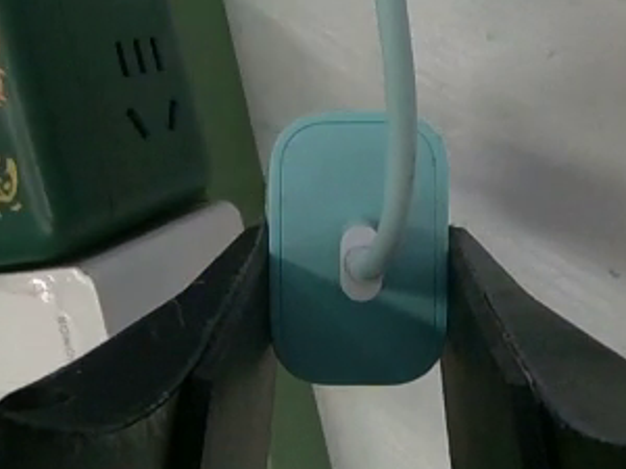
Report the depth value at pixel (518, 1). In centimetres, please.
18.7 centimetres.
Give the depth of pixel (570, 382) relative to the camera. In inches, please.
3.1 inches.
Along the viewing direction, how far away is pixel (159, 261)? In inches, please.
7.1 inches.
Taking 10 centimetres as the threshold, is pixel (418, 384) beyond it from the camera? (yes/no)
Yes.
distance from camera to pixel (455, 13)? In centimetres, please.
19.5 centimetres.
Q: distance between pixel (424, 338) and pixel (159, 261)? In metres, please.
0.072 metres.
